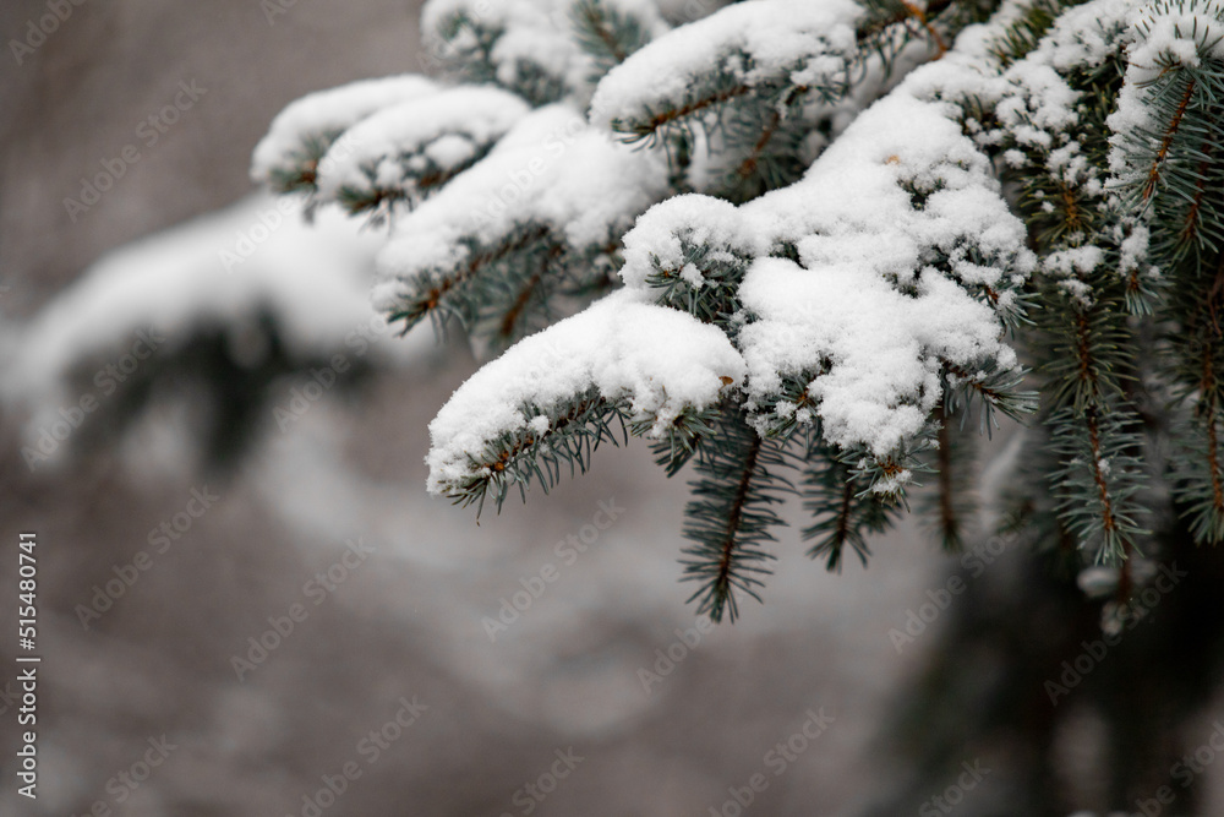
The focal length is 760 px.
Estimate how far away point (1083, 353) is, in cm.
32.5
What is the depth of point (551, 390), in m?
0.28
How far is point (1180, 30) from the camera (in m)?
0.28
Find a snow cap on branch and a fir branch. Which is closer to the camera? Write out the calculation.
Snow cap on branch: pixel (583, 369), depth ~ 28.5 cm
Fir branch: pixel (732, 515), depth ~ 36.3 cm
Comparison: 28.5 < 36.3
Closer to the camera: snow cap on branch
